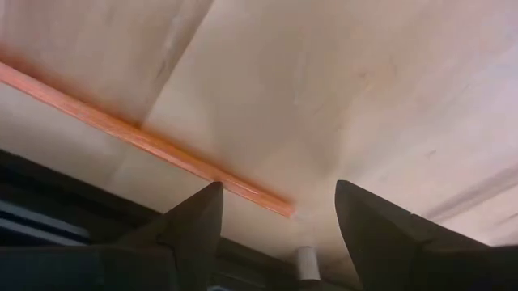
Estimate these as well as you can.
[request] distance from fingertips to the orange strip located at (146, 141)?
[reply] about 5.8 cm
